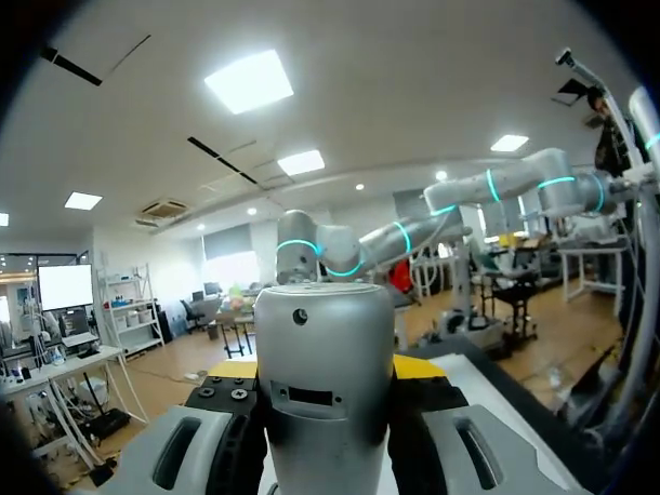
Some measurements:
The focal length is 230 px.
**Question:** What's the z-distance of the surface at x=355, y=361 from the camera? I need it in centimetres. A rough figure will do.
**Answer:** 6 centimetres.

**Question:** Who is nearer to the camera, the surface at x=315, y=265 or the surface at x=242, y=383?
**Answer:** The surface at x=242, y=383.

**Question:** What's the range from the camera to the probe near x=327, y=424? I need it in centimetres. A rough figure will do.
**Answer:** 6 centimetres.

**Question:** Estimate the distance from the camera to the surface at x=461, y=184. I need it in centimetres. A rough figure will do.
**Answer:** 57 centimetres.

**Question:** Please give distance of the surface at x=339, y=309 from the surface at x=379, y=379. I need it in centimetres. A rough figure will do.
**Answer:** 3 centimetres.

